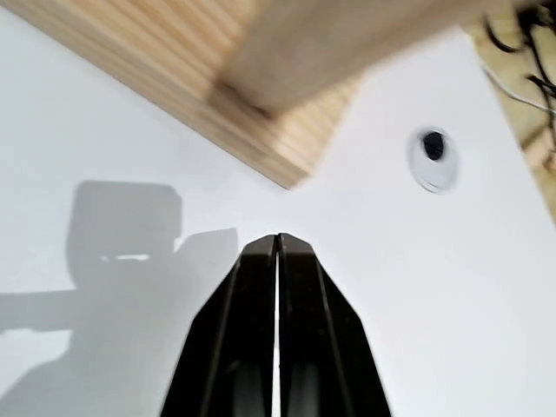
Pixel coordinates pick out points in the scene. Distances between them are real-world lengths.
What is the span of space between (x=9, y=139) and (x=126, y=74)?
0.057 metres

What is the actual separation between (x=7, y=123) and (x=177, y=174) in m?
0.071

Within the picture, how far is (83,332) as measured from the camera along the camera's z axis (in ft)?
0.370

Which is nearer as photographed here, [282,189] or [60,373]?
[60,373]

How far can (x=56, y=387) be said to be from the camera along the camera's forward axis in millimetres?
107

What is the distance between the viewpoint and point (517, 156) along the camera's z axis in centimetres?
26.7

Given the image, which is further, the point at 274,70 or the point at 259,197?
the point at 259,197

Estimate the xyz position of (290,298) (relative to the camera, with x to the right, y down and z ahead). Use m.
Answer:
(0.003, 0.019, 0.066)

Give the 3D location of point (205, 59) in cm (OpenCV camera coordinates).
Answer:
(-3.4, -7.6, 12.3)

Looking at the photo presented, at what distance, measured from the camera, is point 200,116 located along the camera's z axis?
130 millimetres

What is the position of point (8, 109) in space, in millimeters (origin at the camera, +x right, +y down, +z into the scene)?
(-116, -49, 111)

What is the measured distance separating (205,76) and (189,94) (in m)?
0.012

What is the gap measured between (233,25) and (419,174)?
16.3 centimetres

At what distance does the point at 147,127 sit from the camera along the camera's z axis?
133mm

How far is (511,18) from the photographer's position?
320 millimetres

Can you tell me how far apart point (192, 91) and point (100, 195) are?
63 millimetres

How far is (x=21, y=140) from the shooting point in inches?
4.42

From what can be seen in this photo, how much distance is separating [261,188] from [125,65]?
0.085 metres

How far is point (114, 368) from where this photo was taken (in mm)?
116

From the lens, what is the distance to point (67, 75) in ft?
0.399

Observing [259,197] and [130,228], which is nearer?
[130,228]
